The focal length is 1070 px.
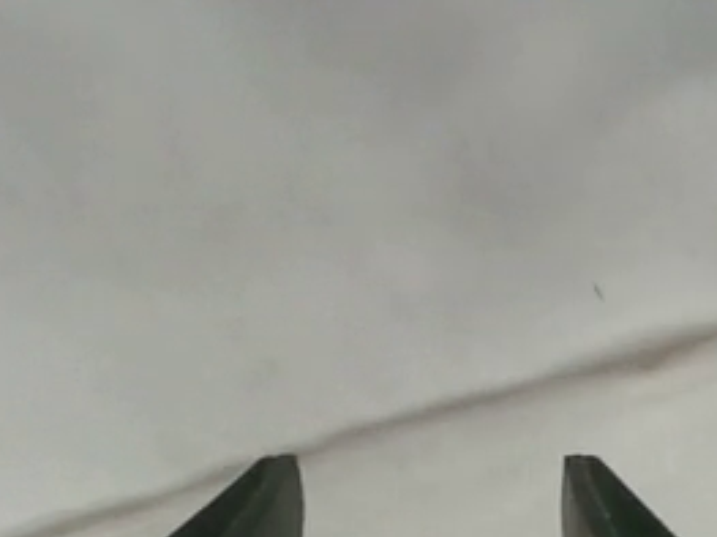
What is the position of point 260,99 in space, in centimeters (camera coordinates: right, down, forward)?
(-1.6, -2.8, 18.2)

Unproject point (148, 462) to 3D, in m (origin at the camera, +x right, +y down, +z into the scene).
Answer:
(-0.043, 0.041, 0.227)

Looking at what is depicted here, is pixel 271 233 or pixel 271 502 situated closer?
pixel 271 502

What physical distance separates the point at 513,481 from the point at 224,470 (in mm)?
62

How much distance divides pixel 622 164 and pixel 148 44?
8.2cm

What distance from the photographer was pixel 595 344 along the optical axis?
207 mm

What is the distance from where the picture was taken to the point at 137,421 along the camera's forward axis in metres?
0.22

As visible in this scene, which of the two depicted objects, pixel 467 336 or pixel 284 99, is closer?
pixel 284 99

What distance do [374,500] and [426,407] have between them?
2.9 centimetres

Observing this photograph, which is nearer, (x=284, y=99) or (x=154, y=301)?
(x=284, y=99)

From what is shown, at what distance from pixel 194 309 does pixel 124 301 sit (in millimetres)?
13

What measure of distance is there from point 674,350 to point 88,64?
11.9cm

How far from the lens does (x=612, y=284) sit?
199 mm

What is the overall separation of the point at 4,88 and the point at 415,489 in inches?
4.48

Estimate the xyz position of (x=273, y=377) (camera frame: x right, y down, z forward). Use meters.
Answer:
(-0.016, 0.022, 0.214)

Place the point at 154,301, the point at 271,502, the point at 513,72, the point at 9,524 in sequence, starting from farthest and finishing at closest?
the point at 9,524, the point at 154,301, the point at 513,72, the point at 271,502

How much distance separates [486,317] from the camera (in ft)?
0.67

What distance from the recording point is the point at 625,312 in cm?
20.2

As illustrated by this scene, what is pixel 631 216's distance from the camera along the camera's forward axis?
0.19 m

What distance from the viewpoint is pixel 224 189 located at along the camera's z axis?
0.19 m

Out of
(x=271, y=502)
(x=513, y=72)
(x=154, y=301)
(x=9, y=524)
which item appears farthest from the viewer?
(x=9, y=524)

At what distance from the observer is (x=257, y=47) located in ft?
0.58

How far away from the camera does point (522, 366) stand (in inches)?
8.28
